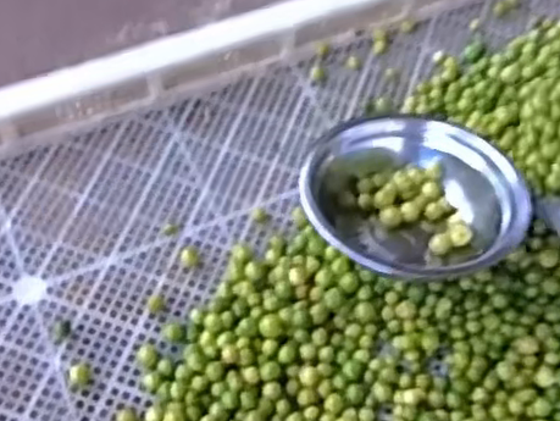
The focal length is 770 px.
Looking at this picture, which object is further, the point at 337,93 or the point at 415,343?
the point at 337,93

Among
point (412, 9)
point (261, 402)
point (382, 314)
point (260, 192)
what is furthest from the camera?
point (412, 9)

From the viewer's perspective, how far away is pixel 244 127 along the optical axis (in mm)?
632

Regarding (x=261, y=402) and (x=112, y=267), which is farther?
(x=112, y=267)

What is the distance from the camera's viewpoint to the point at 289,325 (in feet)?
1.70

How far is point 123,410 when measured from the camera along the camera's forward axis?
19.77 inches

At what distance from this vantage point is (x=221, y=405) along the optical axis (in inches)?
19.29

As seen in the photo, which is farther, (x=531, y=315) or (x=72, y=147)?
(x=72, y=147)

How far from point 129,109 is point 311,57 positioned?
0.16 m

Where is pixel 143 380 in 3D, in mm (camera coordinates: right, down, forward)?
(-91, 113, 511)

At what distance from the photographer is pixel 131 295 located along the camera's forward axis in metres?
0.55

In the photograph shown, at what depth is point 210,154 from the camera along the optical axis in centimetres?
61.5

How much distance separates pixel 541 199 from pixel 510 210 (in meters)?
0.06

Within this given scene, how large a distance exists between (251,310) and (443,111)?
239 millimetres

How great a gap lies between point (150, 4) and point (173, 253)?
74.7cm

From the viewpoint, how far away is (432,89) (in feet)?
2.13

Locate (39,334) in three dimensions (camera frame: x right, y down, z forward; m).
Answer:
(-0.165, 0.086, 0.528)

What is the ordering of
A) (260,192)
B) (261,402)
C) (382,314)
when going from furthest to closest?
1. (260,192)
2. (382,314)
3. (261,402)

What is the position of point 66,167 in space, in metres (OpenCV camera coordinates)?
(-0.166, -0.033, 0.599)

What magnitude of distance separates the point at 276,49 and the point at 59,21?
2.130 ft

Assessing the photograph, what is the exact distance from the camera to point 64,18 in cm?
119.9

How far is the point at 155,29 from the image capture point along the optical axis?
3.761 ft

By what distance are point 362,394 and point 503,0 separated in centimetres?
40.0
